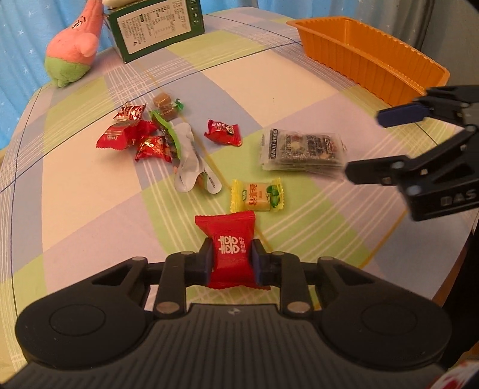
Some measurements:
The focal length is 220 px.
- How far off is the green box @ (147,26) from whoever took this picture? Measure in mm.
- Somewhere near 355 mm.
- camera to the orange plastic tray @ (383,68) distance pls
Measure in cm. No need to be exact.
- Somewhere near 21 cm.
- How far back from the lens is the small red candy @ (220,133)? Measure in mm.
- I'd say 226 mm.
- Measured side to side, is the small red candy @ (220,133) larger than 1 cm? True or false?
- True.
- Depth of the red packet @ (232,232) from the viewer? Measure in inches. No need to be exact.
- The red packet @ (232,232) sits about 6 in away.
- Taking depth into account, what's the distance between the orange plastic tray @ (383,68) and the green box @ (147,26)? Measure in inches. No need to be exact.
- Approximately 18 in.
